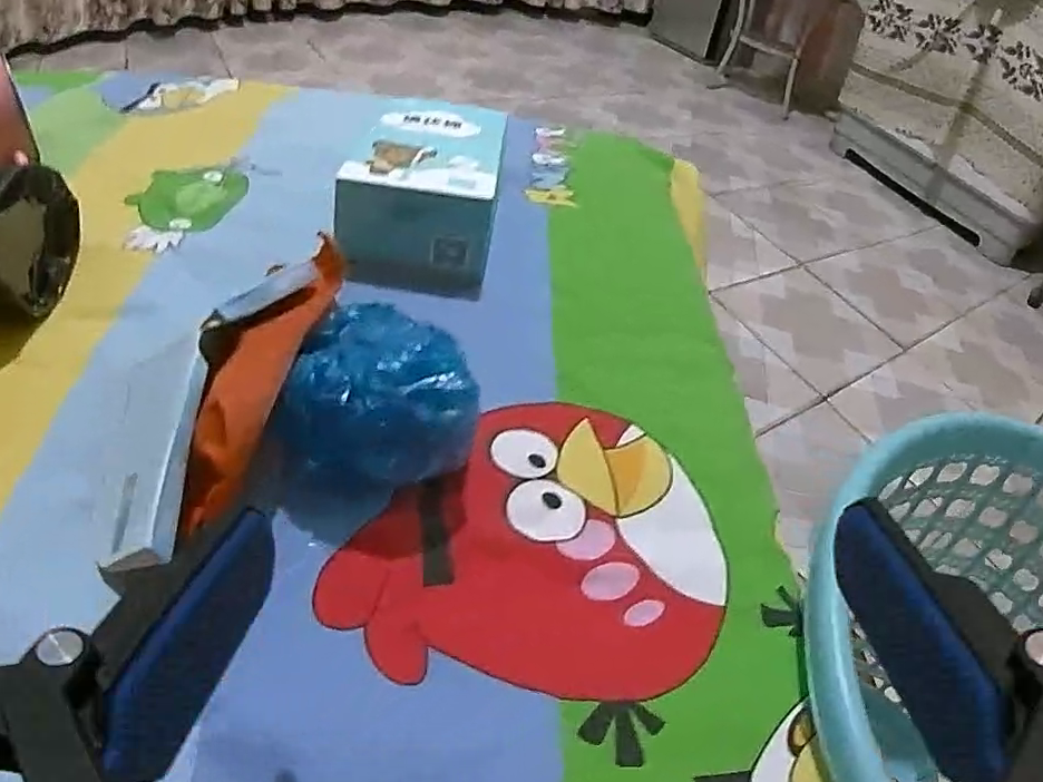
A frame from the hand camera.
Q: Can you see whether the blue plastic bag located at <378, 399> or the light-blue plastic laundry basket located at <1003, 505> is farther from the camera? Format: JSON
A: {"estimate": "light-blue plastic laundry basket"}
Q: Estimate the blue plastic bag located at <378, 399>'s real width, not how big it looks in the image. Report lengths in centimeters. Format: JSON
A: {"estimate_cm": 5.8}
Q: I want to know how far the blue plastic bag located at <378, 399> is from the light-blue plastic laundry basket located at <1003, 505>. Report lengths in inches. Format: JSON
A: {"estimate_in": 12.1}
